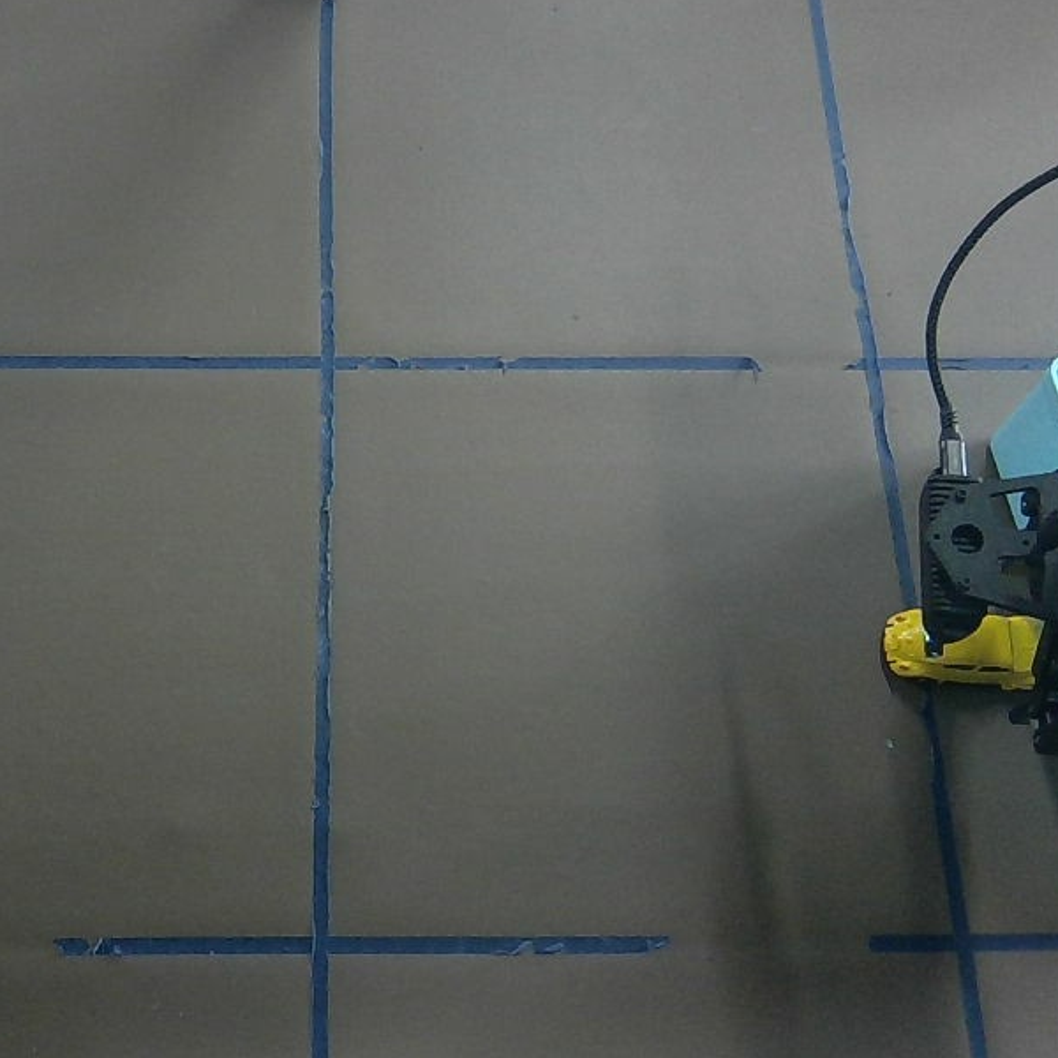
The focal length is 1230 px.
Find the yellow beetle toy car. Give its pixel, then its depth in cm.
(998, 653), 78.7 cm
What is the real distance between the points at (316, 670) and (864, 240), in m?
0.53
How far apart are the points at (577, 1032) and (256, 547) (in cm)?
36.7
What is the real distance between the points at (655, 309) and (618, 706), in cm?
30.3
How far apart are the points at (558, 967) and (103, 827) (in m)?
0.30
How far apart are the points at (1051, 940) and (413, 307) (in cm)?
58.8
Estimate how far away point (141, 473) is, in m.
0.87
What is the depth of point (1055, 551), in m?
0.58
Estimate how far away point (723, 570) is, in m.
0.85
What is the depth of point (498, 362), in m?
0.90
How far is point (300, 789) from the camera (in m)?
0.79
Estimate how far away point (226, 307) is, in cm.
91.4
